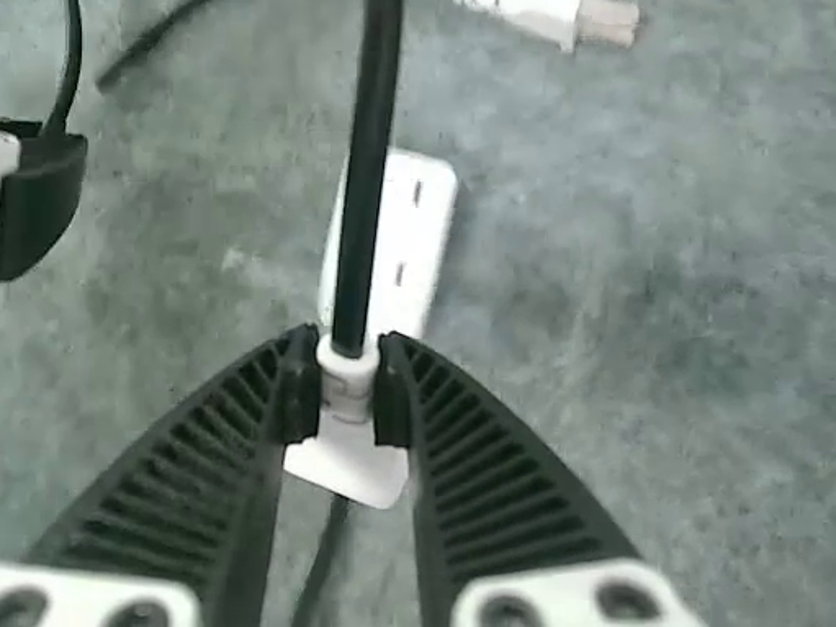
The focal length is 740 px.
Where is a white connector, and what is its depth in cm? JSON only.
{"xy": [555, 9], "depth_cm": 20.3}
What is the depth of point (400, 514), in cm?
20.2
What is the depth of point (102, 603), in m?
0.071
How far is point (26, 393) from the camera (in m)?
0.219
